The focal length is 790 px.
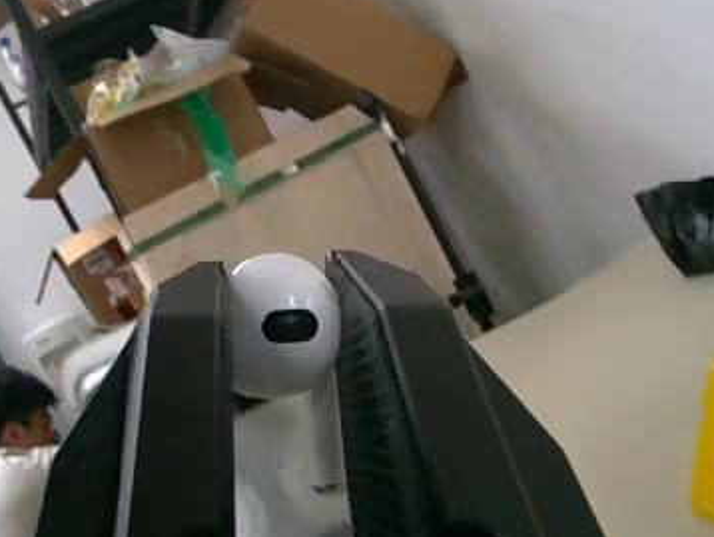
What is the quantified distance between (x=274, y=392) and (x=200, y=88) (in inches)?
39.22

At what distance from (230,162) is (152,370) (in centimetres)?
101.1

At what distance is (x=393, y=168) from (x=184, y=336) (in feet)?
3.54

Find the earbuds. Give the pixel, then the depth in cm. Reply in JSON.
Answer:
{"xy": [286, 326], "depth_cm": 9.4}

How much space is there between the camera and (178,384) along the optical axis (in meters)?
0.07

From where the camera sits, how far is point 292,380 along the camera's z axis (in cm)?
9.5

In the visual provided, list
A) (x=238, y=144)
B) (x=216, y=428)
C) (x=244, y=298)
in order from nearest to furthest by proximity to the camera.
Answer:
(x=216, y=428) → (x=244, y=298) → (x=238, y=144)

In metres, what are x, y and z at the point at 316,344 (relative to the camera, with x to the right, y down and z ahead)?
(-0.005, 0.009, 0.095)

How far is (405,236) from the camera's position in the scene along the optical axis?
1146mm

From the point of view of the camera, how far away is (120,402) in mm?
68

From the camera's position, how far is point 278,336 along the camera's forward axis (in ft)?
0.31

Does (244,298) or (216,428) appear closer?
(216,428)

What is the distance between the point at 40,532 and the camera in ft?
0.19

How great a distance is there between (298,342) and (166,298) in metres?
0.02

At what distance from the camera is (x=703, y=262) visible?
0.74 meters

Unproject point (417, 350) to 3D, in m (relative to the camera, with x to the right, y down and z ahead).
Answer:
(0.005, 0.007, 0.074)

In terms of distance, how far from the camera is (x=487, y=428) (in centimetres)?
6.8

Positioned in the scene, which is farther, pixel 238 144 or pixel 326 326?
pixel 238 144
